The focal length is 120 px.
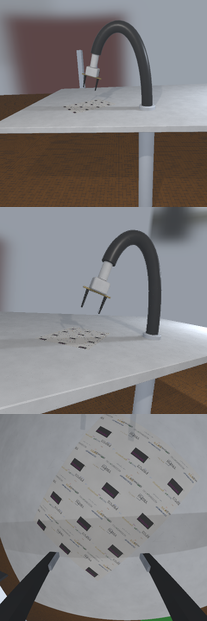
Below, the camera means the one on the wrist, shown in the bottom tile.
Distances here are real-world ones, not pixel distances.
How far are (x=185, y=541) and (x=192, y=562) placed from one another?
0.058 metres

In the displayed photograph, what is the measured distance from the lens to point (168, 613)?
21.8 centimetres

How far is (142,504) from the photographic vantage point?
0.604 feet

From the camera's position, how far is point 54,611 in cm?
168.9

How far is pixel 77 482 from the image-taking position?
203mm

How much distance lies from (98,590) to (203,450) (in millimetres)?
374

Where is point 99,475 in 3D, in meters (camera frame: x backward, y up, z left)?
(-0.192, 0.071, 0.007)

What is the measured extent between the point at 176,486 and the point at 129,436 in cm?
11.6

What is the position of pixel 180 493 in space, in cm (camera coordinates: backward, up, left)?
(-16.3, 4.1, -12.8)

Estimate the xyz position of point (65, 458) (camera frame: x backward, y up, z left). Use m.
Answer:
(-0.199, 0.113, 0.073)

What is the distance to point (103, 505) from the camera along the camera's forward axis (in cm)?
20.1

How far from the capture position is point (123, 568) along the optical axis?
217 millimetres

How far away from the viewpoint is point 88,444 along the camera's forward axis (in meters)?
0.183

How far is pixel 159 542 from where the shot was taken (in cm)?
19.0

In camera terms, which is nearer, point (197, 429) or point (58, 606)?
point (197, 429)

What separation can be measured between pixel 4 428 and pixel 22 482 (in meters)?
0.284

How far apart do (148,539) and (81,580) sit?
0.183m

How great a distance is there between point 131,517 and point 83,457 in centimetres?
13.6

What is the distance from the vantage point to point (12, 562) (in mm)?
334
